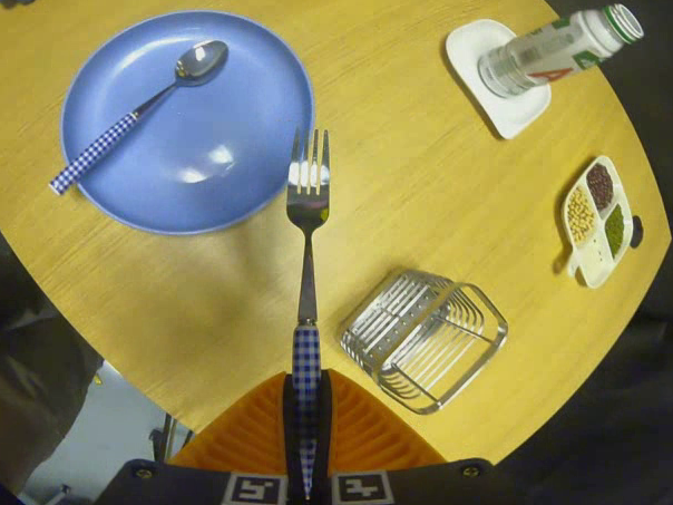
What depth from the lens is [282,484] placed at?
6.7 cm

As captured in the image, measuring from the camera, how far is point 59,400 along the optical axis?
1.009 feet

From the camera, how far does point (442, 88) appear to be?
0.325m

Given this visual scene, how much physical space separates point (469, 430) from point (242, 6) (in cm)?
59.6

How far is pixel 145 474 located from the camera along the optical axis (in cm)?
6.3

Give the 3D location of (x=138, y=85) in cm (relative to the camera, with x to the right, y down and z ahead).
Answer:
(-16.5, -16.0, 24.4)

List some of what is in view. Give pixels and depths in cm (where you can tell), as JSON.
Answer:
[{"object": "blue plate", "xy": [246, 153], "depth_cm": 27.6}, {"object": "spoon", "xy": [104, 143], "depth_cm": 22.3}, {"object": "tipped-looking bottle", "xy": [553, 52], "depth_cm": 23.3}, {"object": "wire cutlery holder", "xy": [425, 339]}, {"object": "fork", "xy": [308, 203], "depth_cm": 17.3}, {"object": "small divided dish", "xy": [597, 222], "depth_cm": 38.2}]

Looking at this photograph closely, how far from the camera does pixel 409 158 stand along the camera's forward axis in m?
0.323

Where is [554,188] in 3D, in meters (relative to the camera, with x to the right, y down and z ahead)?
(0.262, -0.082, 0.376)

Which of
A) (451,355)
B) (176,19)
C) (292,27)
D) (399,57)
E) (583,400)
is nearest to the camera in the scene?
(176,19)

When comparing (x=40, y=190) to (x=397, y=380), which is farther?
(x=397, y=380)

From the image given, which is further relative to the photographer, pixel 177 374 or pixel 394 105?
pixel 394 105

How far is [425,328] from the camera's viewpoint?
0.344m

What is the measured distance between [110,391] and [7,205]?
1.009 m

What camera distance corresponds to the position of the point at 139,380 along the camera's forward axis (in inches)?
10.89

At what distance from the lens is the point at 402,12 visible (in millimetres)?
307

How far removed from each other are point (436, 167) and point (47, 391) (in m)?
0.508

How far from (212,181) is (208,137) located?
0.042m
